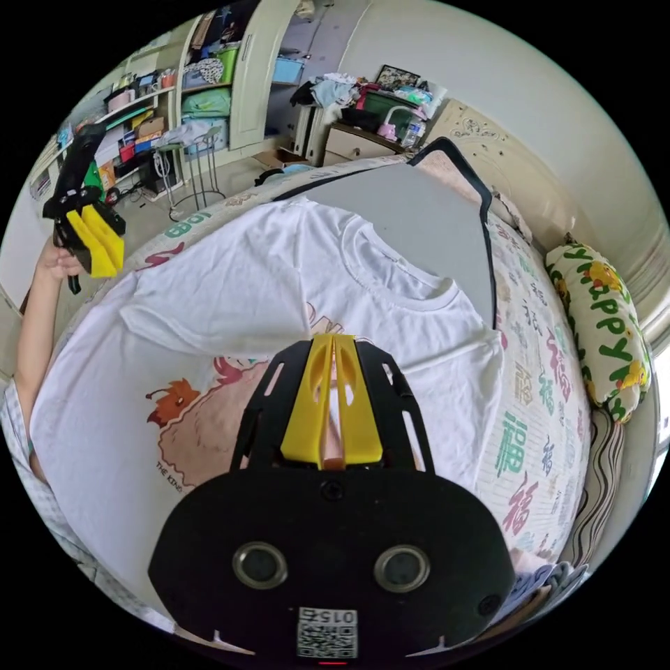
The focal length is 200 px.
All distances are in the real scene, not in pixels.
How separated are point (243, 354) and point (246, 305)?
70 millimetres

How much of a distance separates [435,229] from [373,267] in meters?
0.355

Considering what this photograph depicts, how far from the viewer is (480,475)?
8.71 inches

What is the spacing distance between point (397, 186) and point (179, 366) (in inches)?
33.80

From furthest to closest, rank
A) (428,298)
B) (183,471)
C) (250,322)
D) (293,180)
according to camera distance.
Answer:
(293,180), (428,298), (250,322), (183,471)

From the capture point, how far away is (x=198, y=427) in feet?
0.579

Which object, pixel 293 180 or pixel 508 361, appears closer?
pixel 508 361

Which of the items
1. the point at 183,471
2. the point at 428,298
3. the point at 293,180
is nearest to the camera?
the point at 183,471

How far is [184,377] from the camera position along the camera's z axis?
7.69 inches

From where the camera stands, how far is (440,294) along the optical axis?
35.7 cm

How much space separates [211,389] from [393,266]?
364 millimetres

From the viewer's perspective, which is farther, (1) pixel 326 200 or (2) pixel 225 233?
(1) pixel 326 200

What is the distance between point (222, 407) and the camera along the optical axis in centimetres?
19.4

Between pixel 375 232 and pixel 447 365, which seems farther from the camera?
pixel 375 232

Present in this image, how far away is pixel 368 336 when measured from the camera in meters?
0.275

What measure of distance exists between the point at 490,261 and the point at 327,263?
2.064 ft

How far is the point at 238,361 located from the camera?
221 mm

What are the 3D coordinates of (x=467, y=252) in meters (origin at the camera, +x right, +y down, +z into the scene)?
(0.428, -0.269, 0.501)

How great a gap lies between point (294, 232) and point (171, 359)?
293 millimetres

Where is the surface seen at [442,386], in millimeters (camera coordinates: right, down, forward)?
(168, 75, 267)

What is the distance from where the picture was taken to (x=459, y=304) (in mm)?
360

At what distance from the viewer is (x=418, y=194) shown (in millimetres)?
624

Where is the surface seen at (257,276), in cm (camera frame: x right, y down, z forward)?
(-11.3, -9.1, 27.5)
